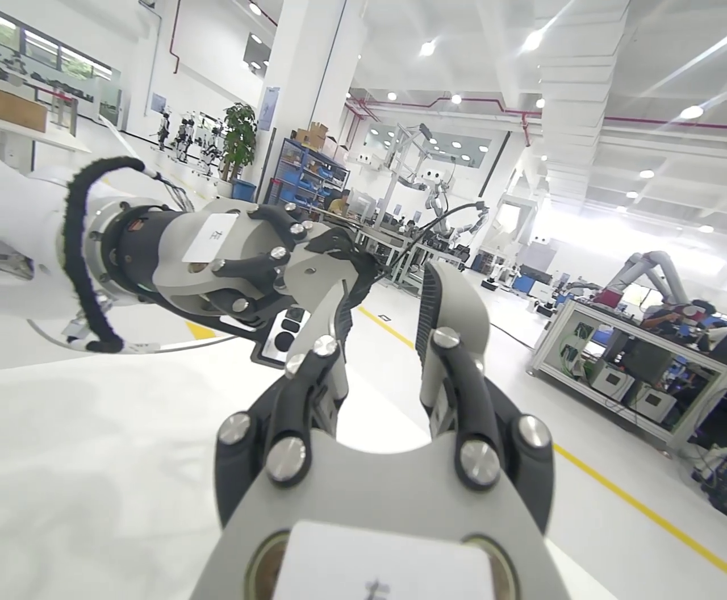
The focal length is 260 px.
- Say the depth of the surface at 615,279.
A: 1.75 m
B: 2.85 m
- B: 2.85 m
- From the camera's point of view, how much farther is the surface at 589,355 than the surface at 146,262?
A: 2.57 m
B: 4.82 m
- A: 2.57 m
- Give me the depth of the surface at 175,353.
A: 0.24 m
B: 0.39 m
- B: 0.39 m
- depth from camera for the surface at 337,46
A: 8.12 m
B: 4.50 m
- B: 4.50 m
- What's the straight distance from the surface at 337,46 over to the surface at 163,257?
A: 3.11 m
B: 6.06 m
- B: 6.06 m
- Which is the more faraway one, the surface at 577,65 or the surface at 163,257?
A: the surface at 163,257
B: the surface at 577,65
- B: the surface at 577,65
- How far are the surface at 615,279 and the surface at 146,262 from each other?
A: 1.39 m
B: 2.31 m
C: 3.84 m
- C: 3.84 m
